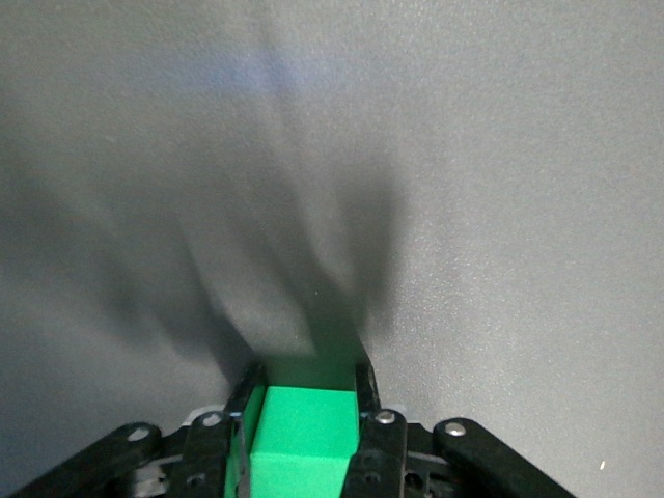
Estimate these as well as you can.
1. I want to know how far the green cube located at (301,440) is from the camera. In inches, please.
5.2
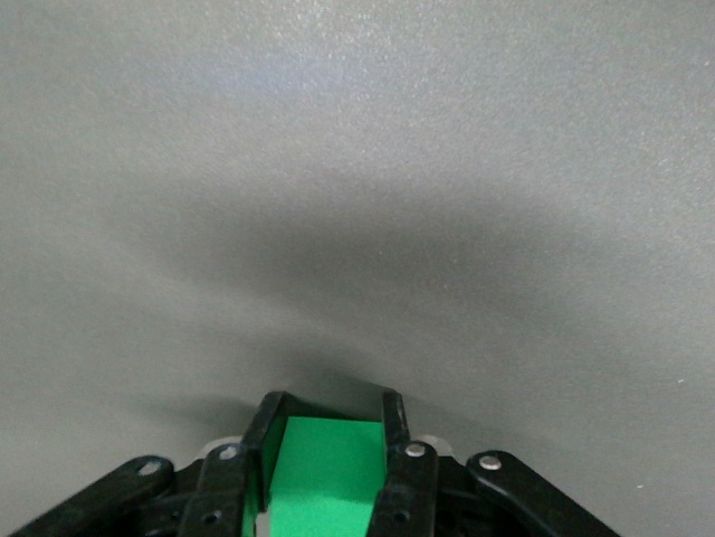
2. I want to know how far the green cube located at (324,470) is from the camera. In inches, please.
5.3
